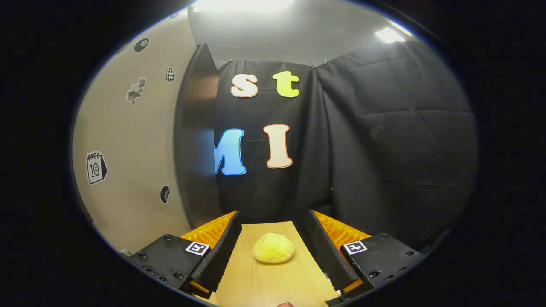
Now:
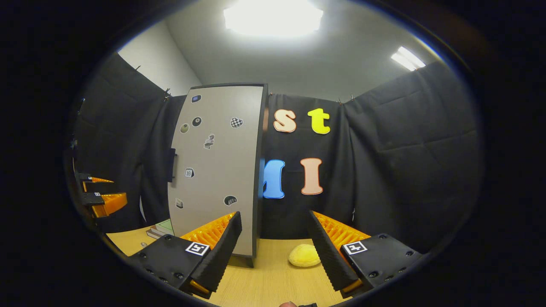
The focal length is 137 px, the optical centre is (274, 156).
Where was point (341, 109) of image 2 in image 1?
[313, 72]
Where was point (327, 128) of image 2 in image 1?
[296, 91]
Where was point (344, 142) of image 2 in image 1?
[317, 106]
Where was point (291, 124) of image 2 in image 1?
[251, 88]
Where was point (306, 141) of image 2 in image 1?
[270, 106]
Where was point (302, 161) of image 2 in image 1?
[265, 128]
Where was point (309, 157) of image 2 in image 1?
[273, 123]
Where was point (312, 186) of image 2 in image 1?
[280, 158]
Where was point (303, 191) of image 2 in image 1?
[269, 164]
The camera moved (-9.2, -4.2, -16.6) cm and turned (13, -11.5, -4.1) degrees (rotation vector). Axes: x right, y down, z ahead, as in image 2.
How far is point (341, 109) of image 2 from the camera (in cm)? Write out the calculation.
In image 1: (313, 72)
Lens distortion: too large to triangulate
Depth ≈ 119.6 cm
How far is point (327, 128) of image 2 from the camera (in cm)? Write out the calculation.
In image 1: (296, 91)
Lens distortion: too large to triangulate
Depth ≈ 114.2 cm
